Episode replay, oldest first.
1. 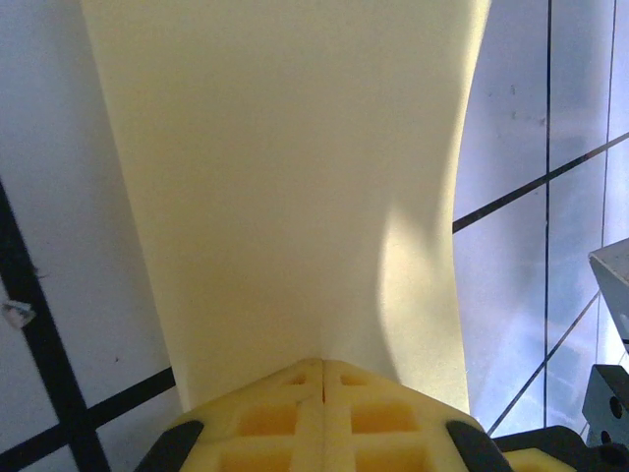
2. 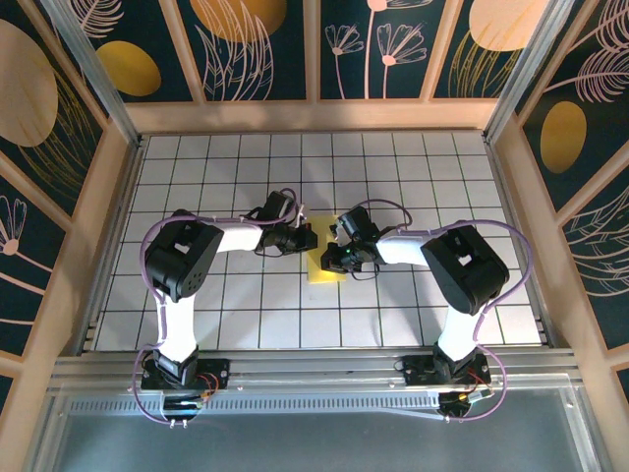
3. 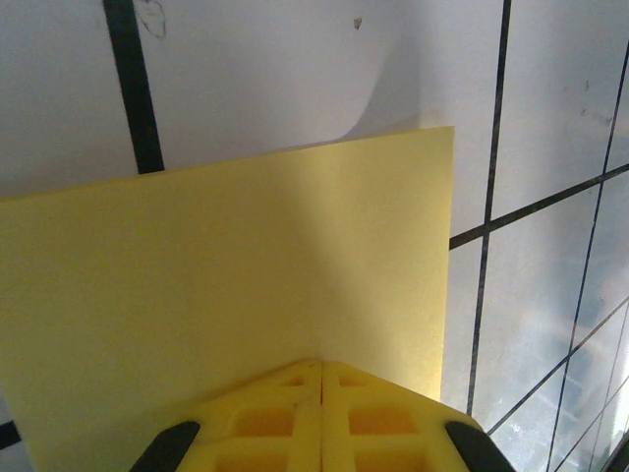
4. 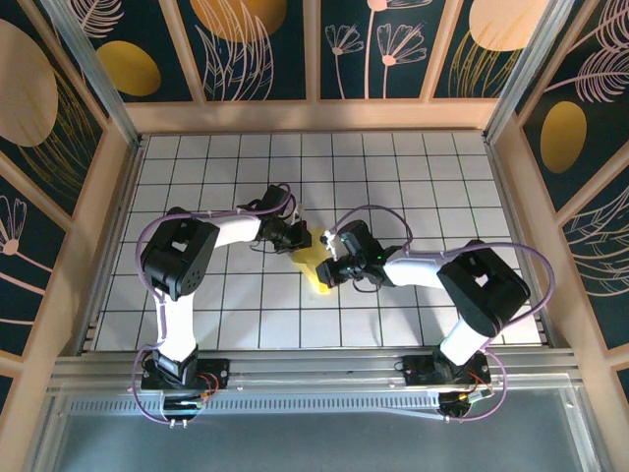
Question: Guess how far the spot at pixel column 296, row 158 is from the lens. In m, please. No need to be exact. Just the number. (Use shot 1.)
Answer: 0.08

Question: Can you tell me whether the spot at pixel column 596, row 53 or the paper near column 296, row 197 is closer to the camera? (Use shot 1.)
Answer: paper near column 296, row 197

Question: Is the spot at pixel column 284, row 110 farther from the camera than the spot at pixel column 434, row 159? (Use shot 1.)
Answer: Nope.

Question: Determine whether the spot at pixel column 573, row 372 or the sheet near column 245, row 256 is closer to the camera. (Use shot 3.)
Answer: sheet near column 245, row 256

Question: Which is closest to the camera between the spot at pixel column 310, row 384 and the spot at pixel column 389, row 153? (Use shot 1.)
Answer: spot at pixel column 310, row 384

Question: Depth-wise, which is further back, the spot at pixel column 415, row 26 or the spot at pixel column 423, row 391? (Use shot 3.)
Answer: spot at pixel column 423, row 391

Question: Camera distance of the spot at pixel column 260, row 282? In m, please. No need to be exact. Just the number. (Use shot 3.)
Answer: 0.08

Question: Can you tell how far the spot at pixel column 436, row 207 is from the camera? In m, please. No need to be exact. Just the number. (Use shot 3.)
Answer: 0.10

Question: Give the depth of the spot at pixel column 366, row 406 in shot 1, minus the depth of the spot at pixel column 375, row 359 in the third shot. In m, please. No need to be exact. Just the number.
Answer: -0.03

